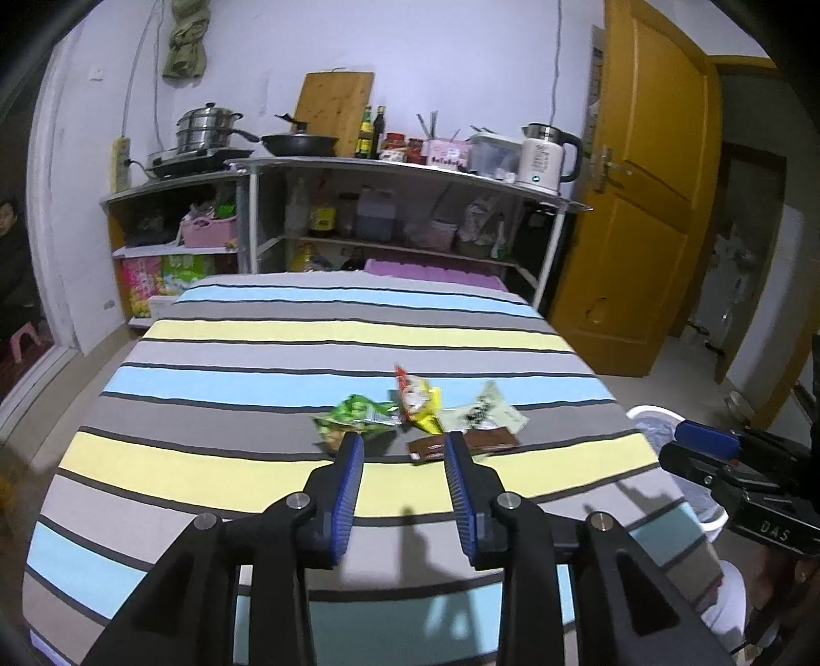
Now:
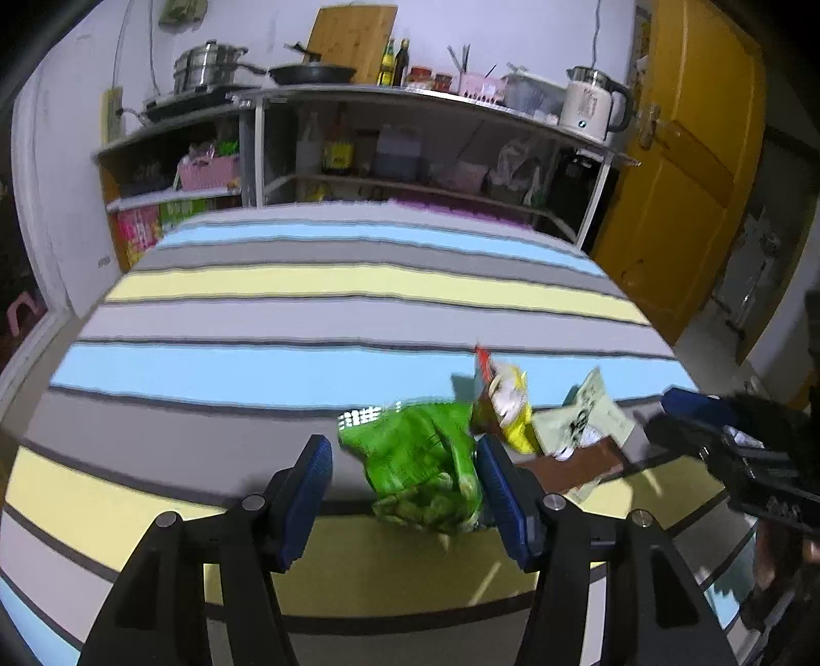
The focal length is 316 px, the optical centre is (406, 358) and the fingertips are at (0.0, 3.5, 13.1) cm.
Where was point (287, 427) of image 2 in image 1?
[286, 416]
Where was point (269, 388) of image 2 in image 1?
[274, 395]
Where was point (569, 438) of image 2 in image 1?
[466, 425]
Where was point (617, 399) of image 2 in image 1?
[517, 404]
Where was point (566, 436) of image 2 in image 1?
[463, 423]
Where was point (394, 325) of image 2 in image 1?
[355, 360]
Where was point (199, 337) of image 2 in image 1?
[222, 366]
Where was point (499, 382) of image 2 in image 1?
[411, 388]
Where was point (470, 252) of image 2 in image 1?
[417, 307]
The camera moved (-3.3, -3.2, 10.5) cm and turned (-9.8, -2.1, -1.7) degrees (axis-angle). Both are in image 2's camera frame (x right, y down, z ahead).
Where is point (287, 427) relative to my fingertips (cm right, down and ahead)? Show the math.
In image 1: (286, 416)
Lens distortion: small
Corrected for the turn = (286, 416) rotated by (9.8, 2.1, 1.7) degrees = (300, 358)
Parallax in y = 358 - 427 = -69 px
Pixels from centre = 358 - 358 = 0 px
Depth = (focal length × move down - pixels from centre × move ahead) / parallax = (316 × (-3.2) - 0 × 10.5) / (-69) = (-1011.2 - 0) / (-69) = -1011.2 / (-69) = 14.7 cm
Right of the camera ≈ -5.9 cm
Down from the camera ≈ 3.4 cm
From the fingertips = (right, down, depth) - fingertips = (-5.9, 3.4, 14.7) - (0.0, 3.5, 13.1) = (-5.9, -0.1, 1.6) cm
Would closing now pinch that exact spot? no
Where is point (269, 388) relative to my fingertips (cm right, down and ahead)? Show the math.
In image 1: (274, 395)
Lens distortion: small
Corrected for the turn = (274, 395) rotated by (9.8, 2.1, 1.7) degrees = (288, 337)
Parallax in y = 337 - 388 = -51 px
Pixels from centre = 337 - 358 = -21 px
Depth = (focal length × move down - pixels from centre × move ahead) / parallax = (316 × (-3.2) - (-21) × 10.5) / (-51) = (-1011.2 - (-220.5)) / (-51) = -790.7 / (-51) = 15.5 cm
Right of the camera ≈ -7.2 cm
Down from the camera ≈ 1.6 cm
From the fingertips = (right, down, depth) - fingertips = (-7.2, 1.6, 15.5) - (0.0, 3.5, 13.1) = (-7.2, -1.9, 2.4) cm
Would closing now pinch that exact spot? no
